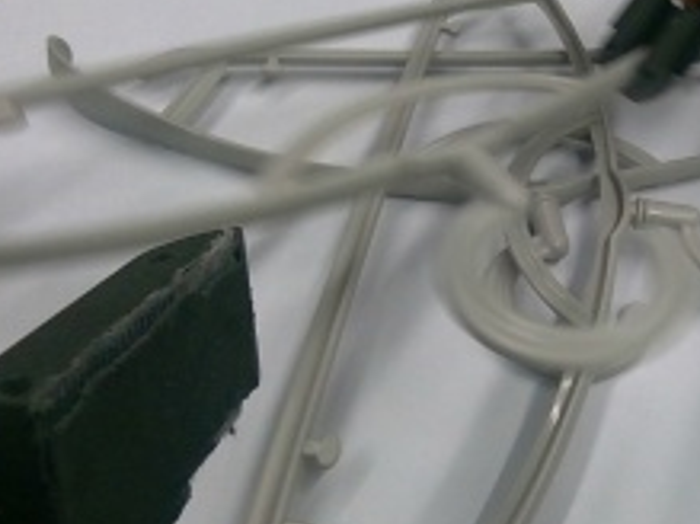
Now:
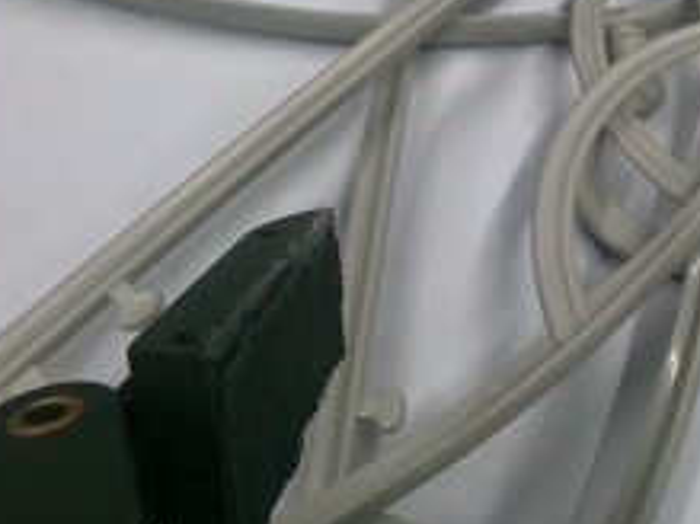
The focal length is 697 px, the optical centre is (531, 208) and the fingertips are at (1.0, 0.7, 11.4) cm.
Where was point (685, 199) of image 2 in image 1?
[575, 322]
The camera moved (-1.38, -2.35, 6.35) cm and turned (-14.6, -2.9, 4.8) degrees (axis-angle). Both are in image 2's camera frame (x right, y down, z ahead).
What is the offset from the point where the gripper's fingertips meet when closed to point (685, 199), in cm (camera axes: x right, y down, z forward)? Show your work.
Match in image 1: (575, 322)
Lens distortion: small
Without the rotation = (575, 322) rotated by (14.6, 2.9, -4.8) degrees = (612, 138)
Disparity in x = 612 - 685 = -73 px
Pixels from centre = 612 - 531 = 81 px
Depth = (focal length * move right - pixels from centre * move ahead) / disparity = (697 * (-1.38) - 81 * 6.35) / (-73) = (-961.86 - 514.35) / (-73) = -1476.21 / (-73) = 20.2 cm
Right of the camera = (x - centre x) * depth / focal length = (685 - 531) * 20.2 / 697 = 4.5 cm
Down from the camera = (y - centre y) * depth / focal length = (199 - 208) * 20.2 / 697 = -0.3 cm
From the fingertips = (right, down, depth) - fingertips = (4.5, -0.3, 20.2) - (1.0, 0.7, 11.4) = (3.5, -1.0, 8.8) cm
Would closing now pinch that exact spot? no
